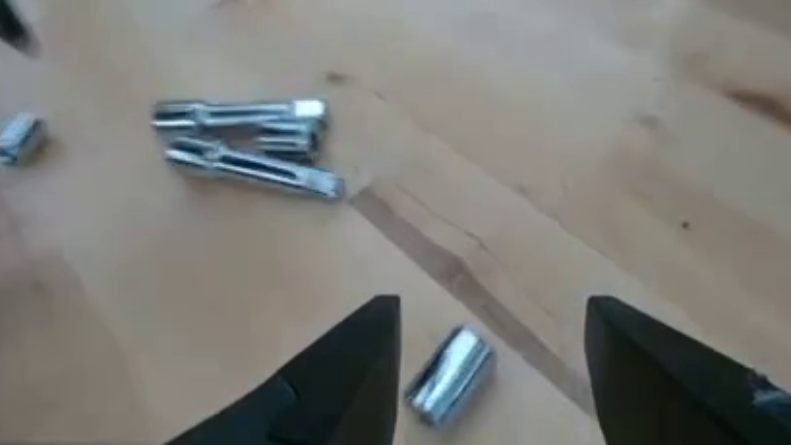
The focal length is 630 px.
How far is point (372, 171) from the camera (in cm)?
23.9
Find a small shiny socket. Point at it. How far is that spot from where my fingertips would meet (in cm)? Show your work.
Where the fingertips would meet: at (499, 315), depth: about 10.9 cm
Small shiny socket: at (449, 380), depth: about 17.3 cm
Forward = object depth - fingertip depth = 17.3 - 10.9 = 6.4 cm
Right of the fingertips: about -0.7 cm
Down from the fingertips: about 2.9 cm
Distance = sqrt(forward^2 + right^2 + down^2) = sqrt(6.4^2 + (-0.7)^2 + 2.9^2) = 7.1 cm
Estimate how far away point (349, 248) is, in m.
0.219
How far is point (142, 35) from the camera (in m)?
0.314
